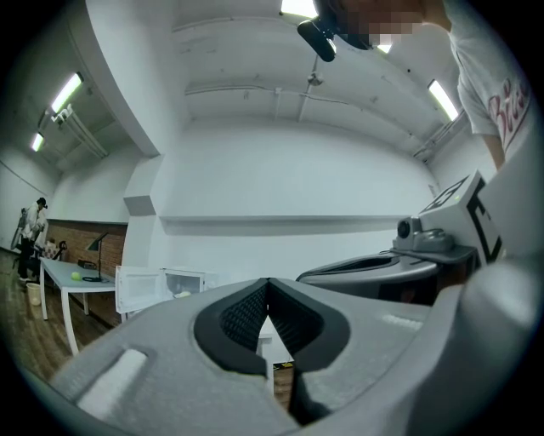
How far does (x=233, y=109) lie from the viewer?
5.264 feet

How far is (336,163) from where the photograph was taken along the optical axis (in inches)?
58.78

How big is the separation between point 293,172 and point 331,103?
1441 millimetres

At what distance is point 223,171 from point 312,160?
3.450 ft

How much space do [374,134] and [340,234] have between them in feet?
7.63

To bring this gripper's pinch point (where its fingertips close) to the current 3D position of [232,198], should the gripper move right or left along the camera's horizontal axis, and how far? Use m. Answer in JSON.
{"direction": "left", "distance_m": 0.361}

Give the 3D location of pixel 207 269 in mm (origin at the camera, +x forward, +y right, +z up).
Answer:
(1095, -584, -504)

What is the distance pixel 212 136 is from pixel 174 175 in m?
0.73

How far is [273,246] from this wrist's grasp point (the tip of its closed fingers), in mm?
1137

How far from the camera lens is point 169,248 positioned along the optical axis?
112.2 centimetres

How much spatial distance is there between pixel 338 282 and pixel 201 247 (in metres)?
1.33

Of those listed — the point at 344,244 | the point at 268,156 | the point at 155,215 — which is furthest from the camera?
the point at 268,156

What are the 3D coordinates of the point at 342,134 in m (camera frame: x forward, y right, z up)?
(1.783, 1.228, 1.377)

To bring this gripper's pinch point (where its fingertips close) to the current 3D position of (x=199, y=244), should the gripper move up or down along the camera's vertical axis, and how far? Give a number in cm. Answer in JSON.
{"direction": "down", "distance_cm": 23.0}

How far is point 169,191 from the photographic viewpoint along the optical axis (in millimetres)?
1166

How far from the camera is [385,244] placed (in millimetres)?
1307

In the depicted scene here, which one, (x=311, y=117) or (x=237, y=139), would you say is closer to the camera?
(x=237, y=139)

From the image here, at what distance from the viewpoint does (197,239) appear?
3.885 ft

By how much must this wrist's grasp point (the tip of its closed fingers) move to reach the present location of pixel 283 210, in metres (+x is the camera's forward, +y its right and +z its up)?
(1.073, 0.122, 0.105)

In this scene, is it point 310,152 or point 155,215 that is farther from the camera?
point 310,152

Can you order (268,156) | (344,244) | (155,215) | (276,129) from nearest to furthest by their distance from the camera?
(155,215), (344,244), (268,156), (276,129)

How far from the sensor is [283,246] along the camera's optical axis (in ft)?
4.03

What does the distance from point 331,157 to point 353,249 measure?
1205mm

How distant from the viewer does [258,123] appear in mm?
1654

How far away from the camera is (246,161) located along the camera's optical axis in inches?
53.66

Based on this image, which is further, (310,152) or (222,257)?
(310,152)

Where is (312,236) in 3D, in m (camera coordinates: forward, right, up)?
(1.283, 0.445, -0.208)
